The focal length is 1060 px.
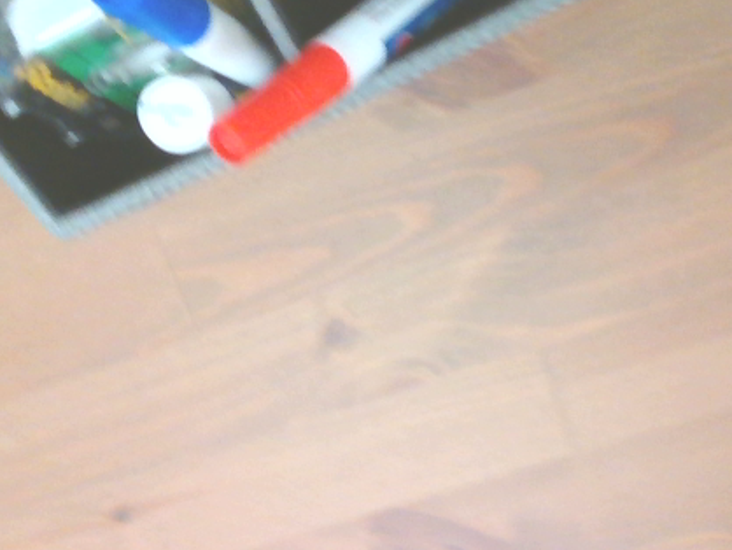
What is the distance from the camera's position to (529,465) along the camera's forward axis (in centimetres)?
38.9

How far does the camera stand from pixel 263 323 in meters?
0.390

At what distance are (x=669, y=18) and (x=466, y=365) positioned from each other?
13.6 cm

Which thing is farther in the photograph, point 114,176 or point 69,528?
point 69,528

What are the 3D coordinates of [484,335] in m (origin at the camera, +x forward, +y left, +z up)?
(0.379, -0.042, -0.022)

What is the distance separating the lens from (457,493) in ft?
1.299

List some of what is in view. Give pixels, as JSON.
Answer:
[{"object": "marker", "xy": [330, 58]}]

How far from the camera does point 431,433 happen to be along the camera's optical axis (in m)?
0.392

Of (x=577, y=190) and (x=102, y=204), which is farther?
(x=577, y=190)

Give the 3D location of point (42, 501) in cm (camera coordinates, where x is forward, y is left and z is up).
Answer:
(42.1, 12.6, -8.9)

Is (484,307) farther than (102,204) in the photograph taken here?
Yes

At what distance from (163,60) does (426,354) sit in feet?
0.565

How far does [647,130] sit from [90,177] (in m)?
0.180

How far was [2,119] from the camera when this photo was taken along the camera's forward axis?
0.279 meters

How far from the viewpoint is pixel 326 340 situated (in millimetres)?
388

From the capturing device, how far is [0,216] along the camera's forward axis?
0.395 m

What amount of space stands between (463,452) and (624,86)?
0.143m

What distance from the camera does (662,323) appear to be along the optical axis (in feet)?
1.209
